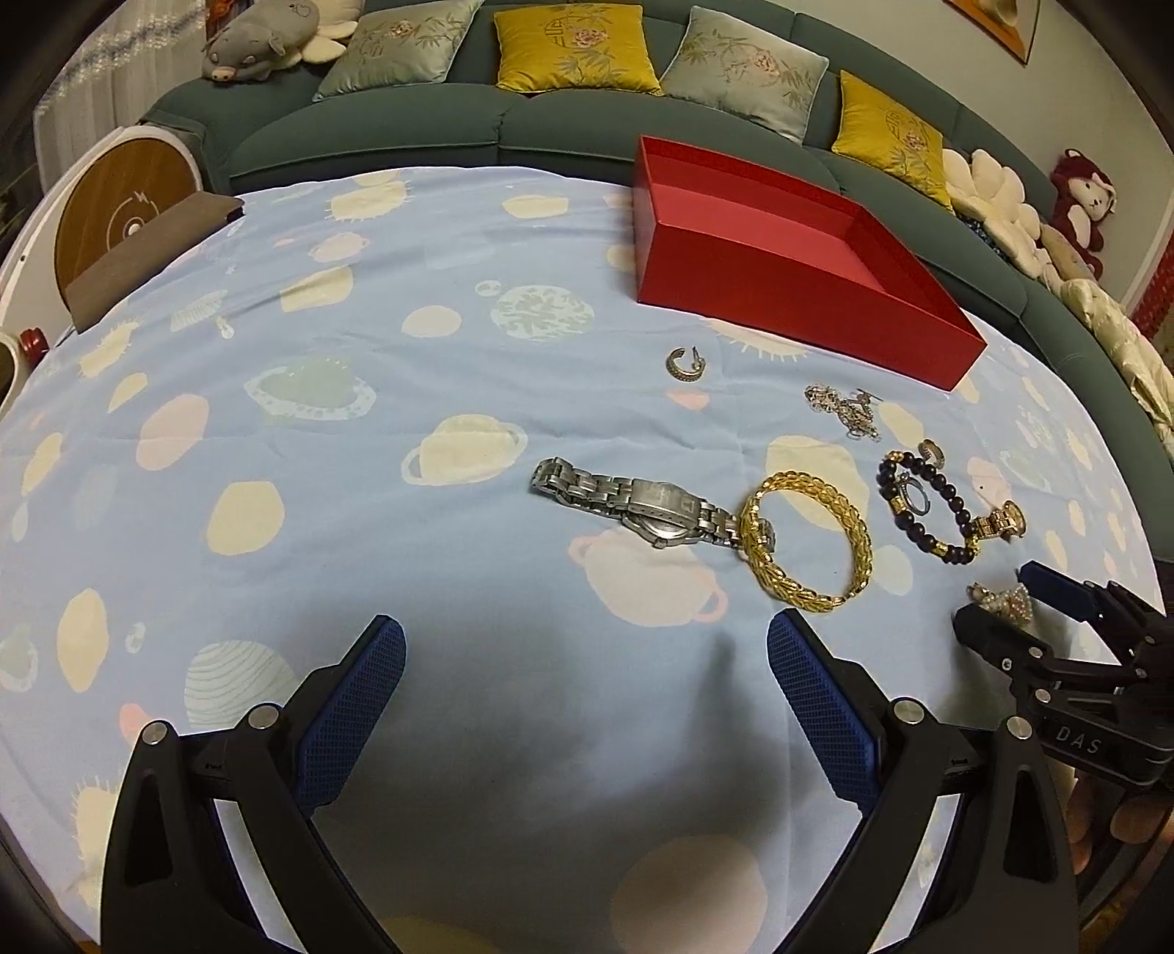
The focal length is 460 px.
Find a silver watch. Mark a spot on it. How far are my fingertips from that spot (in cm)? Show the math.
Where the fingertips would meet: pixel (589, 612), depth ≈ 13.1 cm
Silver watch: pixel (666, 514), depth ≈ 15.4 cm
Ahead = object depth − fingertip depth = 15.4 − 13.1 = 2.3 cm
Right of the fingertips ≈ 2.6 cm
Down from the fingertips ≈ -2.7 cm
Total distance = √(ahead² + right² + down²) = √(2.3² + 2.6² + (-2.7)²) = 4.4 cm
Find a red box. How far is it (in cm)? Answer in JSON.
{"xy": [808, 273], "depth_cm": 19.7}
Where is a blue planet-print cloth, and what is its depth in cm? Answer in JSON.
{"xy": [299, 439], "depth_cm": 15.3}
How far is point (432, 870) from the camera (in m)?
0.08
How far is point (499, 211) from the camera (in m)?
0.28
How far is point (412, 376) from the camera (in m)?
0.18
